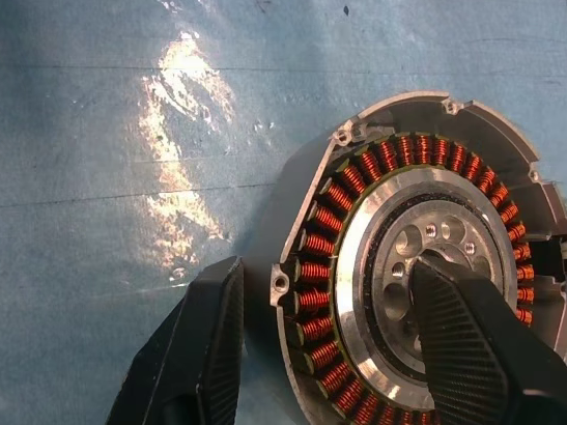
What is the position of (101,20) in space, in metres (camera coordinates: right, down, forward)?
(-0.051, -0.054, 0.116)

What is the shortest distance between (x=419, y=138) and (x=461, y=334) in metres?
0.053

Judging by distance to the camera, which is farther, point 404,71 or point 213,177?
point 404,71

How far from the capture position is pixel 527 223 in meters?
0.127

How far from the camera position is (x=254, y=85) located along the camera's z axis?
0.128 metres

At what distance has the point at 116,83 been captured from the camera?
11.4 cm

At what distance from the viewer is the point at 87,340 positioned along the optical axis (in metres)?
0.100

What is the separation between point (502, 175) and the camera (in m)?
0.130

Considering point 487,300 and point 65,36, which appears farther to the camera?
point 65,36

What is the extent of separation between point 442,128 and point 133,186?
8.8 cm

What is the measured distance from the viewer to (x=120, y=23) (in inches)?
4.63

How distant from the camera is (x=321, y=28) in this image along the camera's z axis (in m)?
0.140

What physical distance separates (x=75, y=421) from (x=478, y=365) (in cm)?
9.0

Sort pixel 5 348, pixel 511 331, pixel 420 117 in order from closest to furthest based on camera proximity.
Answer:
pixel 511 331 → pixel 5 348 → pixel 420 117

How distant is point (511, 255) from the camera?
0.116 m

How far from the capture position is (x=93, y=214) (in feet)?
0.349

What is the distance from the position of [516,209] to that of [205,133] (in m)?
0.094

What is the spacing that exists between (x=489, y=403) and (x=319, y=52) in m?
0.114

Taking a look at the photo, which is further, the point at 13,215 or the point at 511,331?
the point at 13,215

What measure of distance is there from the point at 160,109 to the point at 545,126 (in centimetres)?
15.0

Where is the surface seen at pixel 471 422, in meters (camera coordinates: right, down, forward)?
(0.033, 0.036, 0.070)

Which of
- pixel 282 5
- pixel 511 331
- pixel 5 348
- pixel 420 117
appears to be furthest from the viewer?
pixel 282 5

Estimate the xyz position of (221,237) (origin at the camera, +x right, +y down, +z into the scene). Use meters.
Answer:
(-0.018, 0.007, 0.116)
